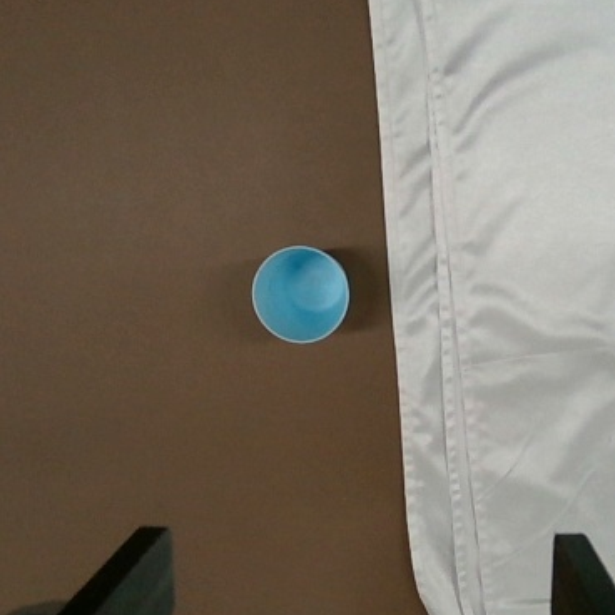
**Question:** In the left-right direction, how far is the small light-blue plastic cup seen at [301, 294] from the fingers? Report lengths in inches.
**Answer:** 3.3 to the left

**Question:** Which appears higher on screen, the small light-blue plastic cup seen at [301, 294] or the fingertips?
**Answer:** the small light-blue plastic cup seen at [301, 294]

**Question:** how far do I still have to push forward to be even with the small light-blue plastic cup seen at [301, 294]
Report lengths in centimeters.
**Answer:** 43.3

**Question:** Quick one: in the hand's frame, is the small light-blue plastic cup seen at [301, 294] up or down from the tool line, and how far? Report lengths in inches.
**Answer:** 1.8 up

